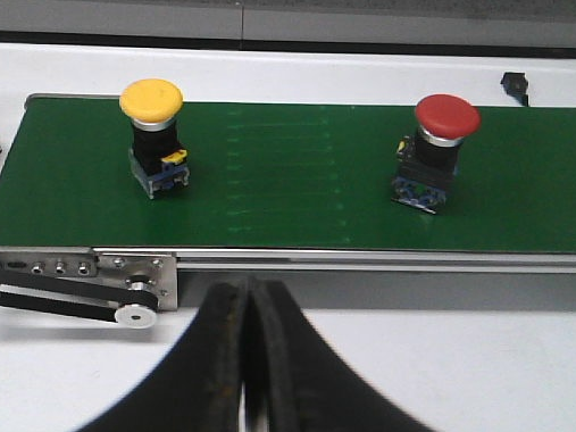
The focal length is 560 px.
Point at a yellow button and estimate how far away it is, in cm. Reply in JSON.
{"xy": [150, 101], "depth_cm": 33.8}
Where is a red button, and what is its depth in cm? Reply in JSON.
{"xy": [445, 116], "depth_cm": 35.0}
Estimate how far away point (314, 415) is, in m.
0.07
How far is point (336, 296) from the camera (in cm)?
41.4
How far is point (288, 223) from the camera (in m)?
0.37
